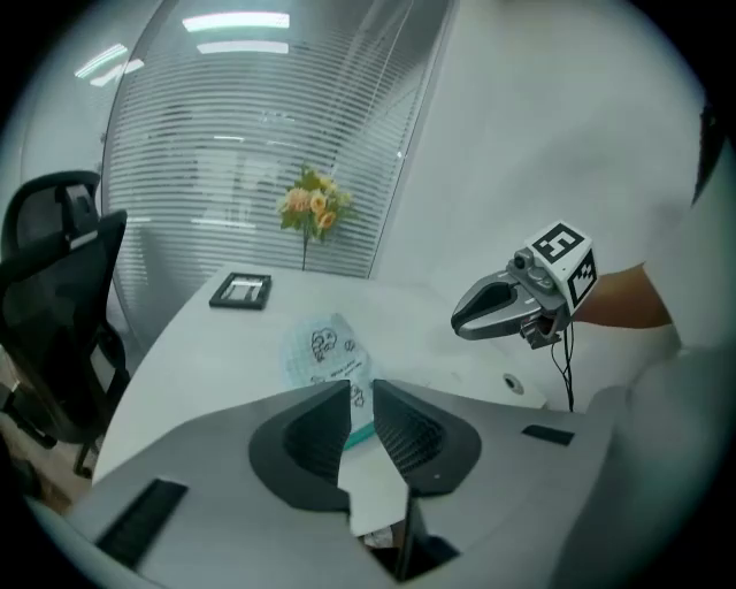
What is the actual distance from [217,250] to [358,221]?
0.473 m

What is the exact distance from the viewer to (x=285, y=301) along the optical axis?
0.398m

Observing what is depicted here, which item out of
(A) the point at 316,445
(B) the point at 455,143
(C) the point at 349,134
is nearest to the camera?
(A) the point at 316,445

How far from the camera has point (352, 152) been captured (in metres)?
0.436

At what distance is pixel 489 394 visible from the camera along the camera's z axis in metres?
0.304

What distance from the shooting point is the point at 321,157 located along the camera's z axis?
0.417m

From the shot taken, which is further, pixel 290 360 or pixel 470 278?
pixel 470 278

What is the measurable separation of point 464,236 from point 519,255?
544 mm

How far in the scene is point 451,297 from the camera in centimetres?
70.8

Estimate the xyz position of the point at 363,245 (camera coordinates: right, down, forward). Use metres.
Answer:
(-0.013, -0.181, 0.616)

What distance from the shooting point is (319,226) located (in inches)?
17.27

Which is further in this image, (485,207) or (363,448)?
(485,207)

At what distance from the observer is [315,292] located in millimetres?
482

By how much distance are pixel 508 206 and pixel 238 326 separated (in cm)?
84.0

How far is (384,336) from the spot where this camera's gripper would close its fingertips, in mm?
296

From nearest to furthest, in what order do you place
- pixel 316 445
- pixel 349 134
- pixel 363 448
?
pixel 316 445 < pixel 363 448 < pixel 349 134

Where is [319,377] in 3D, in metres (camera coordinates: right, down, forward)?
(-0.064, 0.109, 0.211)

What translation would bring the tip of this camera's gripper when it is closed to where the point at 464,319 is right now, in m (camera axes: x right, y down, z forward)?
(0.114, -0.023, 0.092)

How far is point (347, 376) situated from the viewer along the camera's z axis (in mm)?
226

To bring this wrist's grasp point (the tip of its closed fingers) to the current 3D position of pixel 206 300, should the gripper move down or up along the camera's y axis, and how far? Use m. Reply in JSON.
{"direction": "up", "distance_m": 0.041}

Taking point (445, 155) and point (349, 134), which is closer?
point (349, 134)

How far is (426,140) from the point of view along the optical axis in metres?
0.468

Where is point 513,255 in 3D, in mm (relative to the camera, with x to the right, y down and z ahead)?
(484, -130, 468)

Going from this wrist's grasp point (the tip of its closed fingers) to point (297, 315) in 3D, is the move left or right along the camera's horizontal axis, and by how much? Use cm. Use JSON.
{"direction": "left", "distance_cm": 16.4}

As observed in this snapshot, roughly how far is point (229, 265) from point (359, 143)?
560mm

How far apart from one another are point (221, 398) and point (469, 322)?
32.8cm

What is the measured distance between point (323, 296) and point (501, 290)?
16.28 inches
